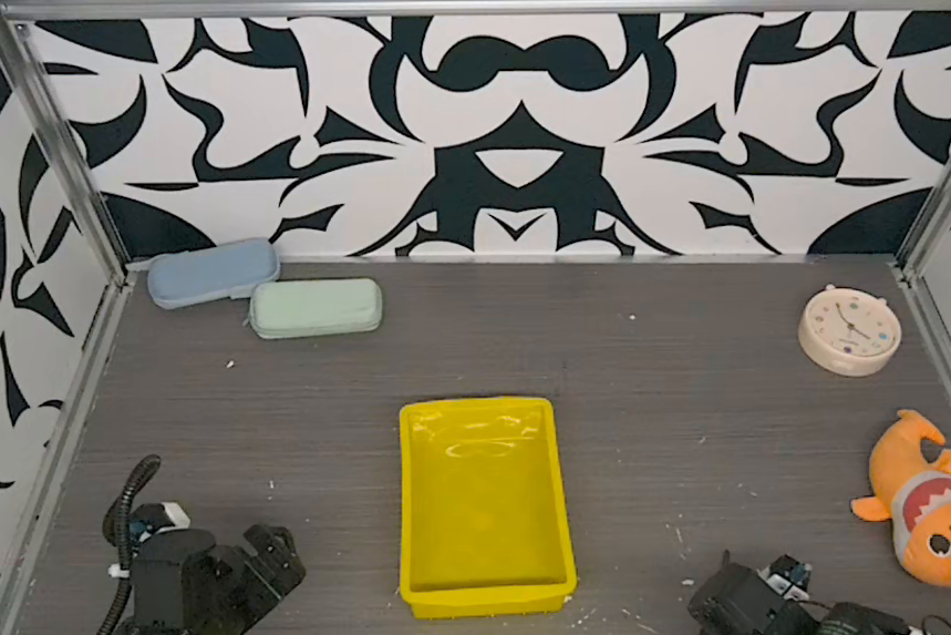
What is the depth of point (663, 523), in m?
0.97
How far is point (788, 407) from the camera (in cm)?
105.4
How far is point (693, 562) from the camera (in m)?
0.94
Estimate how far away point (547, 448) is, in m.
0.95
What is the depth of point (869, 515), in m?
0.97
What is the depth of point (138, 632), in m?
0.63
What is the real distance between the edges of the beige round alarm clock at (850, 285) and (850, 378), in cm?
14.0
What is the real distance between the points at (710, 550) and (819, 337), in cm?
34.6
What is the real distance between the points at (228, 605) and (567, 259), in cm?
74.5
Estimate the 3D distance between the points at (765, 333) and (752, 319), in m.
0.03
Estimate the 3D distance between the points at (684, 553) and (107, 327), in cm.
86.5
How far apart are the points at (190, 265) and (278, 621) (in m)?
0.54
